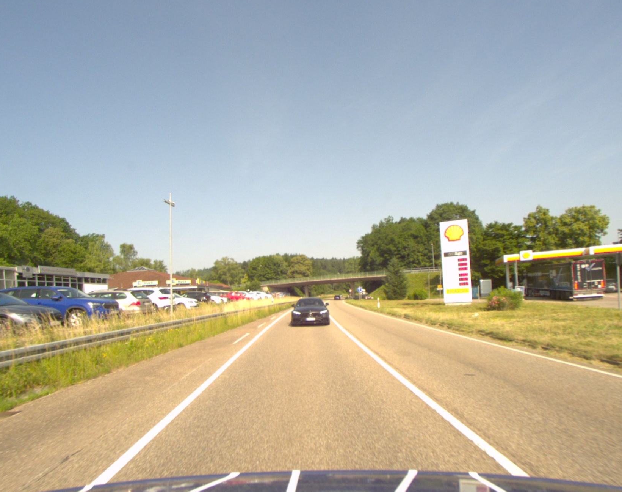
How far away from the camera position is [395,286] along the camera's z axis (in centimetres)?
5943

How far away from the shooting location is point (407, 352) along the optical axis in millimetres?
8662

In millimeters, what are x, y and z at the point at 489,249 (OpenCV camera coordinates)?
(32950, 1169, 66323)

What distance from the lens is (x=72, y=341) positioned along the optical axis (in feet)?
25.7

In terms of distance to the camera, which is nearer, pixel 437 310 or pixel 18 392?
pixel 18 392

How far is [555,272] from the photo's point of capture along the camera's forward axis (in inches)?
1530

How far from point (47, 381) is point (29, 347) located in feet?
3.05

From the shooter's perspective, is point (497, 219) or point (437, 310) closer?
point (437, 310)

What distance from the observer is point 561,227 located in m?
63.2

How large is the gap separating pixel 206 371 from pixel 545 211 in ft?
239

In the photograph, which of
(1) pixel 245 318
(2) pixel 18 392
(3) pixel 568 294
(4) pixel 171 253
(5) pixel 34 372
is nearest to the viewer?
(2) pixel 18 392

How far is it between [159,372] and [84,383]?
1.52 meters

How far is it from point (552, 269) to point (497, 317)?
31.5m

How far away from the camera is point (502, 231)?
66863 mm

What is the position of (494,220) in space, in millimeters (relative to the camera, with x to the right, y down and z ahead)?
(35428, -4433, 70278)

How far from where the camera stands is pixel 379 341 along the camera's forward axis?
34.9 ft

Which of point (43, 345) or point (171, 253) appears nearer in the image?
point (43, 345)

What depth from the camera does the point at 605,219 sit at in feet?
200

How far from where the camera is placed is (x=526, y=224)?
217 feet

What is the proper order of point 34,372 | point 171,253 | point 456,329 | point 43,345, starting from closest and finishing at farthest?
point 34,372 → point 43,345 → point 456,329 → point 171,253

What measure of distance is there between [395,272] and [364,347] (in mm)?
53003

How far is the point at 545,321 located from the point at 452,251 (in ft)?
56.8

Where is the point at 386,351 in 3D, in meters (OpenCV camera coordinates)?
(1.97, 2.81, 8.95)
